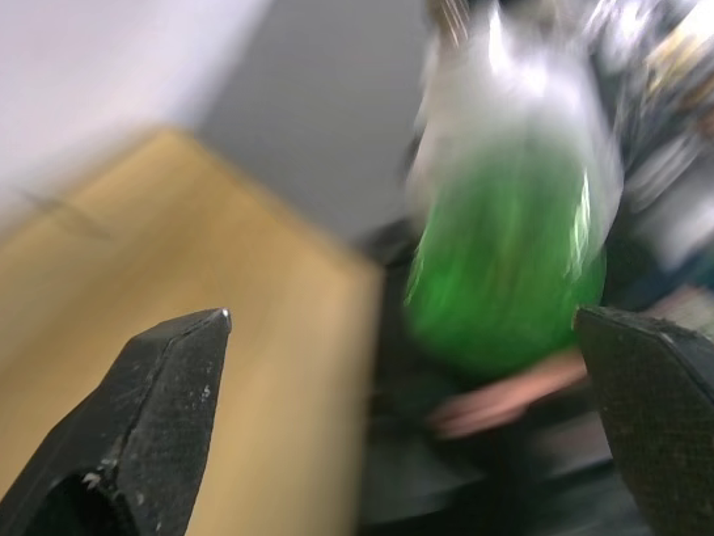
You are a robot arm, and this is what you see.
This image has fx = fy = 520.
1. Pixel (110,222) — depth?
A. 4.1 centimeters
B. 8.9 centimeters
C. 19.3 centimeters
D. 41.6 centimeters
D
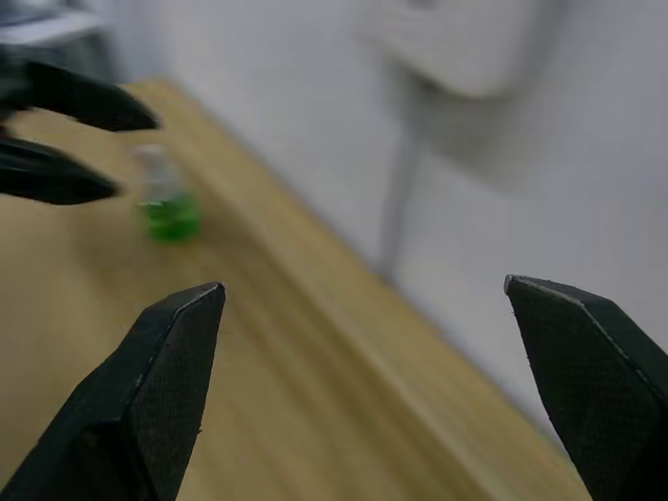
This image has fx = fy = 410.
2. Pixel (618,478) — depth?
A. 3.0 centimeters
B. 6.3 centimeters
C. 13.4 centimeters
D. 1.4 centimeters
B
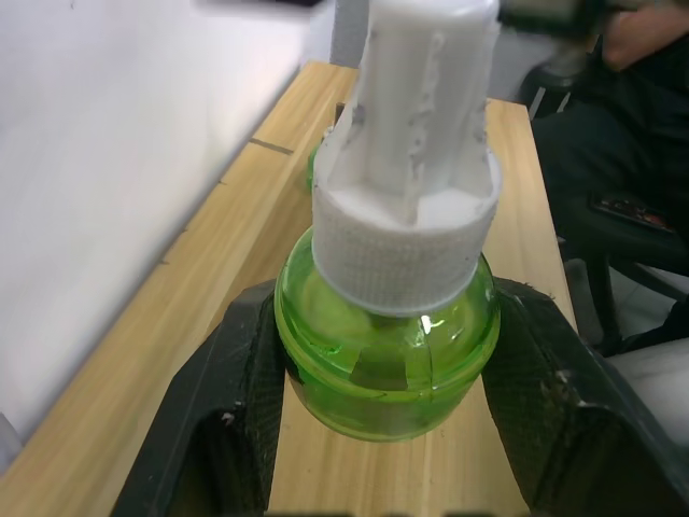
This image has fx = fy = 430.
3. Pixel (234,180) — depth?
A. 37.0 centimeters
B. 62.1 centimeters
A
